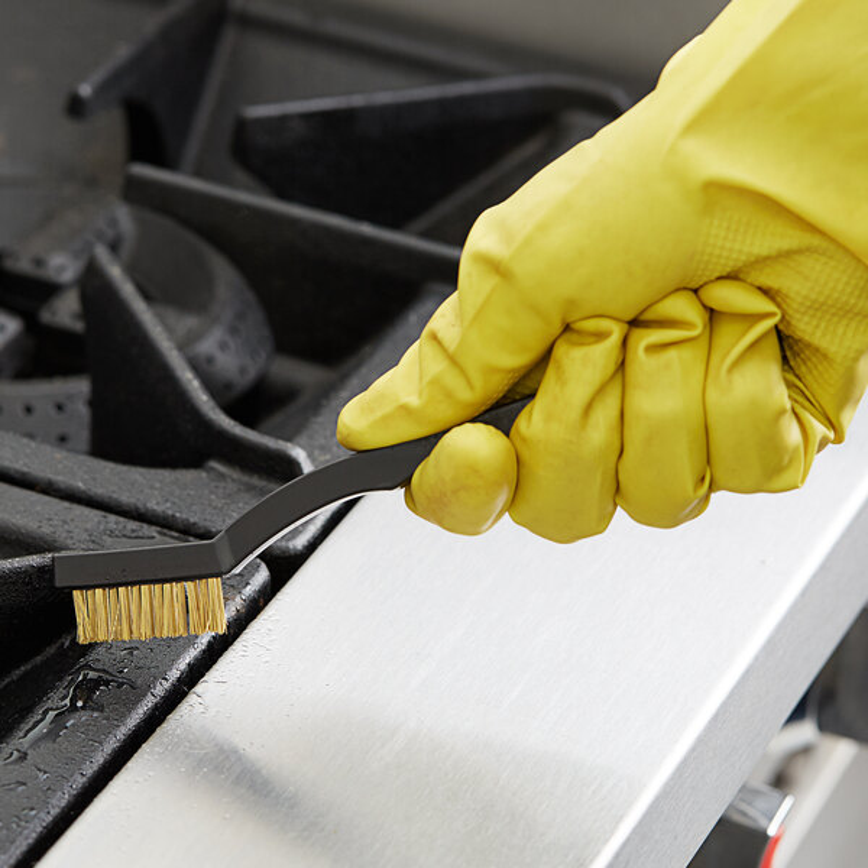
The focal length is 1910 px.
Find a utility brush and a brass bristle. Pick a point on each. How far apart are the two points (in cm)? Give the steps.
Utility brush: pixel (201, 563), depth ≈ 43.9 cm
Brass bristle: pixel (149, 611), depth ≈ 44.2 cm
Difference in the image plane ≈ 1.7 cm
Depth difference = 44.2 − 43.9 = 0.3 cm
Total distance = √(difference in the image plane² + depth difference²) = √(1.7² + 0.3²) = 1.7 cm
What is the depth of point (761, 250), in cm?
41.1
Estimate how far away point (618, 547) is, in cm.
48.1
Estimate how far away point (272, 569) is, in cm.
47.2
